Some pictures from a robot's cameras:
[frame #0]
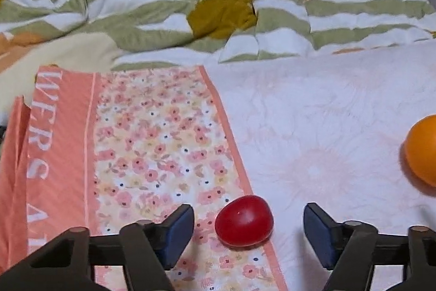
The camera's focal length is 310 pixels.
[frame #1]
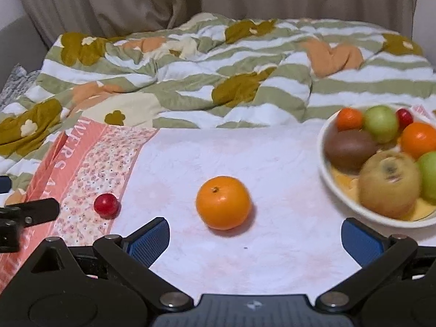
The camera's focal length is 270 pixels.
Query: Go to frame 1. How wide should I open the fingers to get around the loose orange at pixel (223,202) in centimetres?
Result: Approximately 5.7 cm.
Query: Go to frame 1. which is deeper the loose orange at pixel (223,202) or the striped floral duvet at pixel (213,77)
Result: Probably the striped floral duvet.
